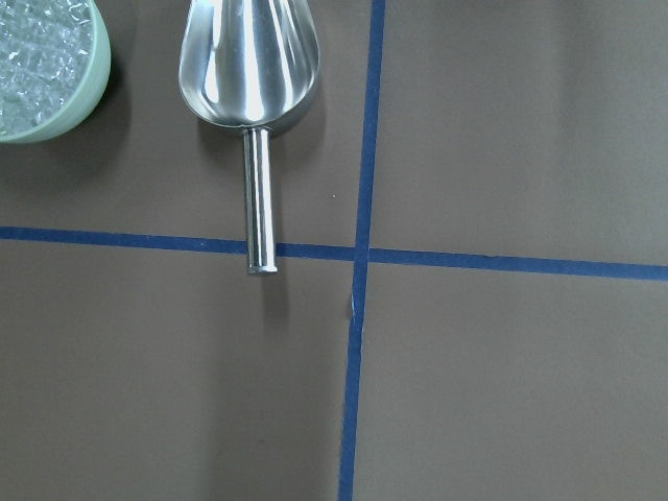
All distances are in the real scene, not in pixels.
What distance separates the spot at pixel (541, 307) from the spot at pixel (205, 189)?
257 mm
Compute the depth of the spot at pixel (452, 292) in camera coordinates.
341 mm
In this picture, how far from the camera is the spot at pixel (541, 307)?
335 mm
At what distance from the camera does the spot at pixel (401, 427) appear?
339 mm
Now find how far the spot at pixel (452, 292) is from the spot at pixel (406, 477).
133 mm
